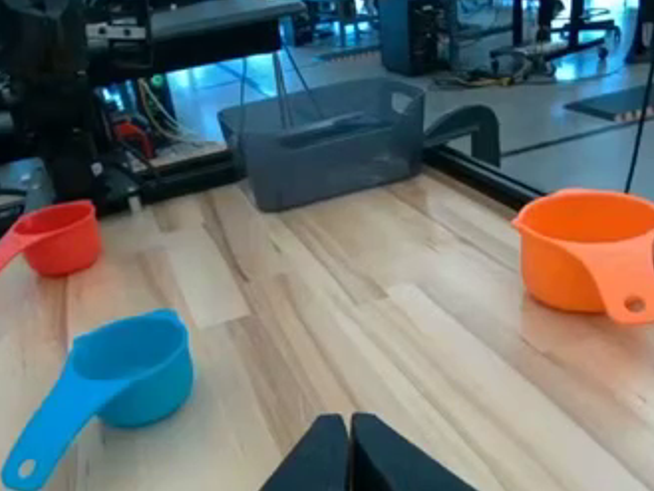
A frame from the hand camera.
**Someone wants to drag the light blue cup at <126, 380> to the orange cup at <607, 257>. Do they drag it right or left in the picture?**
right

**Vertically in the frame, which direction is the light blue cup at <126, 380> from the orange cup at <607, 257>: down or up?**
down

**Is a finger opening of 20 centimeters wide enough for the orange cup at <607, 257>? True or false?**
true

